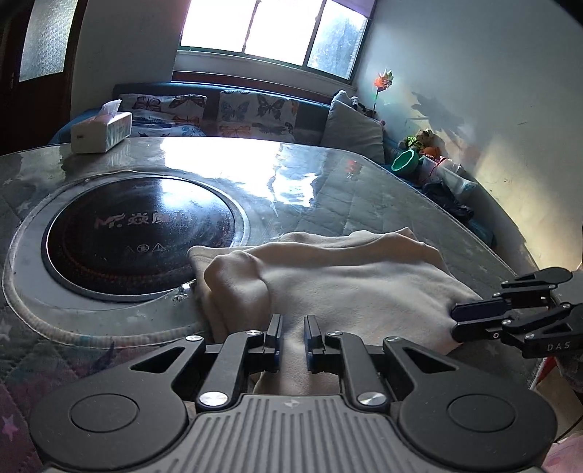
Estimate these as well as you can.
Check: the spot at pixel (x=371, y=134) nearer than 1.1 meters to camera? (yes/no) No
what's the gap in depth from the spot at pixel (x=323, y=309) to the spot at pixel (x=245, y=146)
No need to be exact. Close to 0.36 meters.
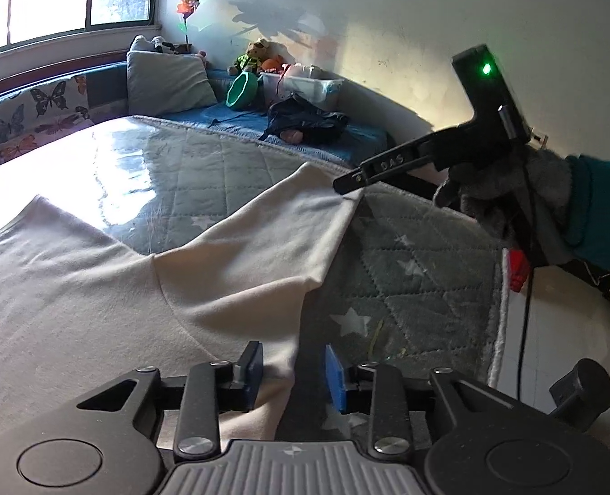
Check: the spot at pixel (x=96, y=30) nearer than 4 meters to camera? (yes/no) Yes
what's the gap in depth from the spot at pixel (x=516, y=208) to the spot at pixel (x=412, y=6)
No need to be exact. Close to 1.25 meters.
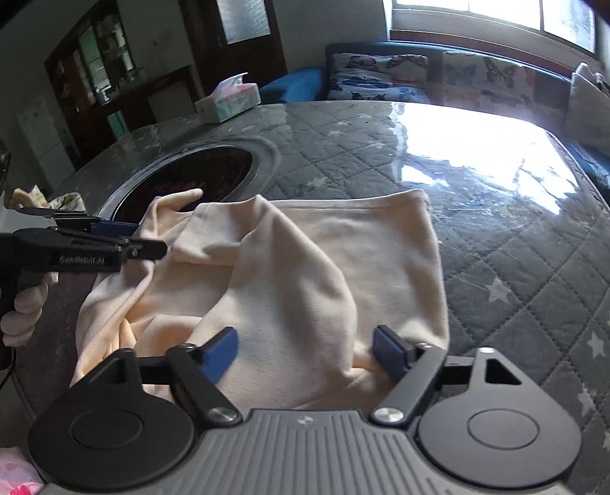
Check: the spot at pixel (x=317, y=316) nearer than 0.064 meters to camera? (yes/no) No
what's the gap in depth from the spot at pixel (x=317, y=386) to the spot at pixel (x=189, y=166)
No need to be exact. Close to 0.29 meters.
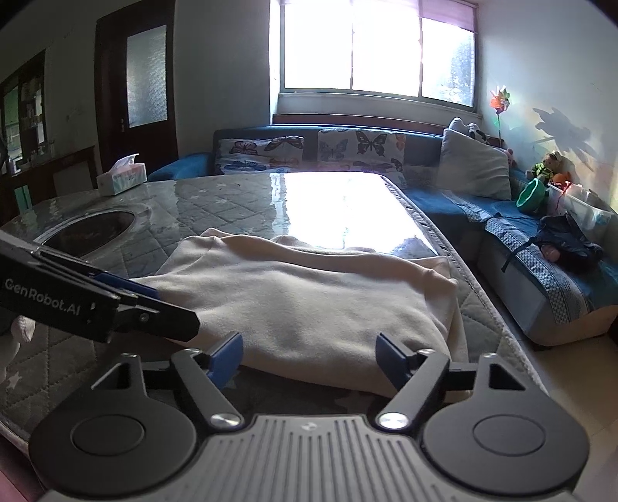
Check: the spot at pixel (x=264, y=138) nearer than 3 meters to camera? (yes/no) Yes
what's the gap in depth from the spot at pixel (x=307, y=308) to the spot at pixel (x=255, y=209)
No need to be exact. Close to 0.25 meters.
